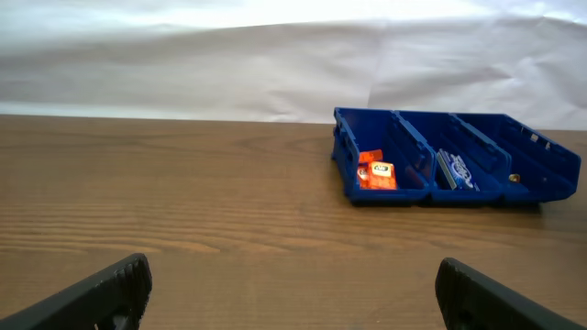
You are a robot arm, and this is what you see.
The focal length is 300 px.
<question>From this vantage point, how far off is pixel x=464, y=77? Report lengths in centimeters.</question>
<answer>58.5</answer>
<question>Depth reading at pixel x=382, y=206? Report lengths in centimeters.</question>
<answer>40.4</answer>
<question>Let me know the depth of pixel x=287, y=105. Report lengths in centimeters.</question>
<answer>60.3</answer>
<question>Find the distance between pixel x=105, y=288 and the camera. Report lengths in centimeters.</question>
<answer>7.9</answer>
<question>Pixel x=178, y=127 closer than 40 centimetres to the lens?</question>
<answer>No.</answer>
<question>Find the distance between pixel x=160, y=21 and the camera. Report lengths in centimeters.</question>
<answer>51.4</answer>
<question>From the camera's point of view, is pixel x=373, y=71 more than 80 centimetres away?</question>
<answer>No.</answer>
